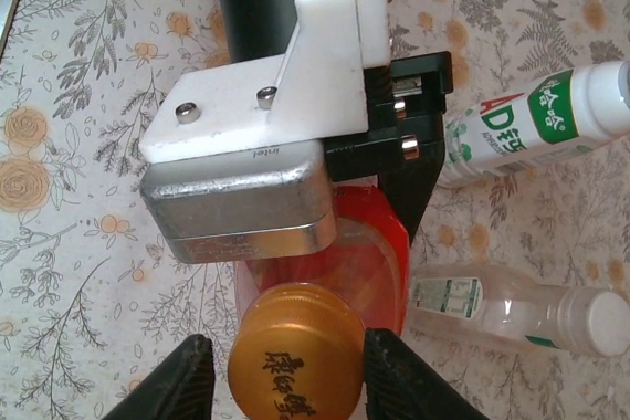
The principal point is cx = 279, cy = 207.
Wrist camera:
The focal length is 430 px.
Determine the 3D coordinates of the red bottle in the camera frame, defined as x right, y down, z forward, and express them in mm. 26, 15, 128
